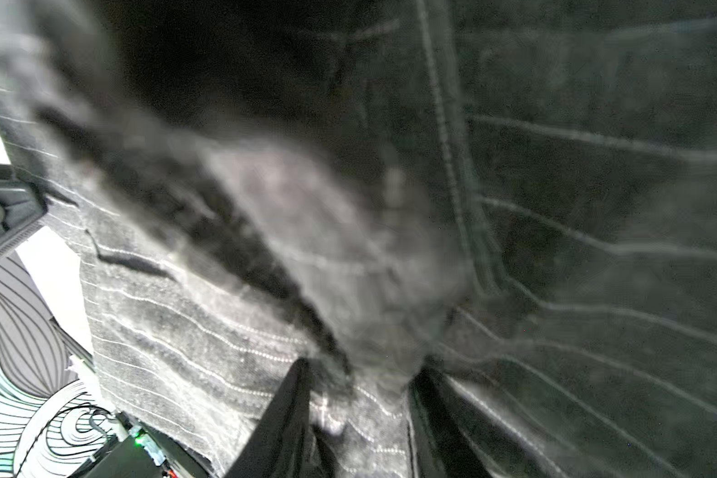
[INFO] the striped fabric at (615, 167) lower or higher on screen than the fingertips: Higher
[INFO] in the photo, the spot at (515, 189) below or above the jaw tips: Above
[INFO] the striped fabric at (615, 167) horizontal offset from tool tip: Right by 3.9 centimeters
